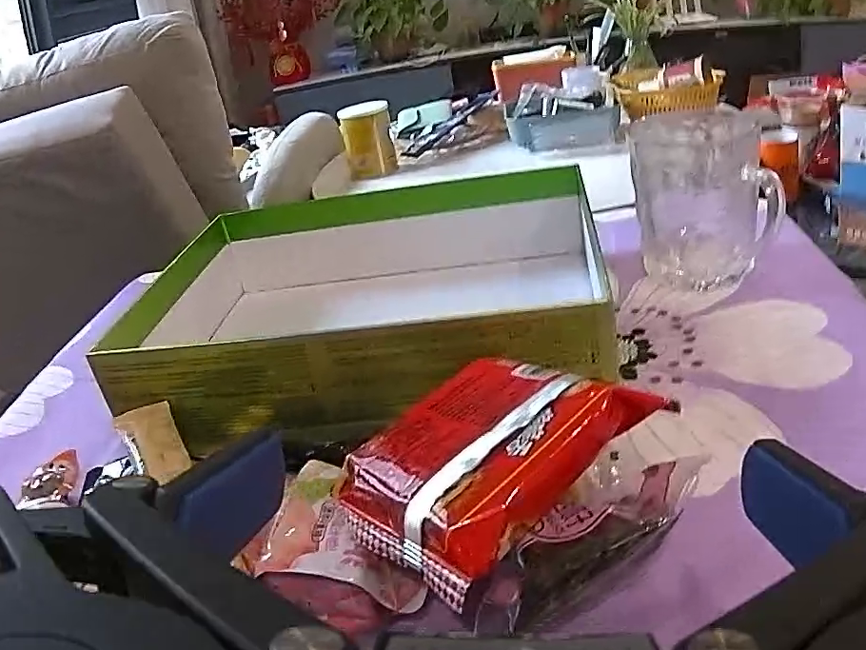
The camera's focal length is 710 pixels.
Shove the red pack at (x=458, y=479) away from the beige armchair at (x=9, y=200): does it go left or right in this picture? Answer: right
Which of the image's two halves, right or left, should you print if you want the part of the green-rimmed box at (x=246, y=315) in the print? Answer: left
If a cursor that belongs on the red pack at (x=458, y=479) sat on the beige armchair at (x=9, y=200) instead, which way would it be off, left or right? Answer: left
